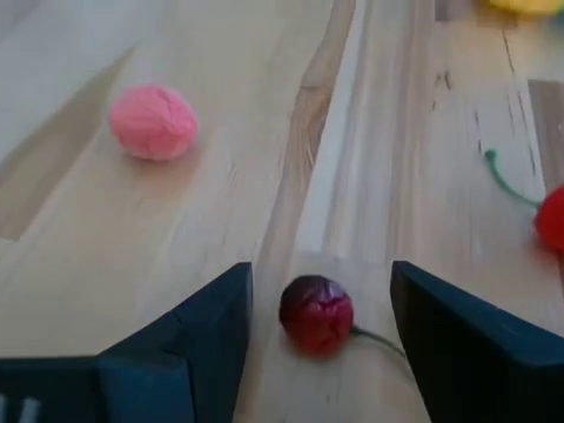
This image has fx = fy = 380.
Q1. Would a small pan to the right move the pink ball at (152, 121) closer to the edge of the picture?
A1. yes

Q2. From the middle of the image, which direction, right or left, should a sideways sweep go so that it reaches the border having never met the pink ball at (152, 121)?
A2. right

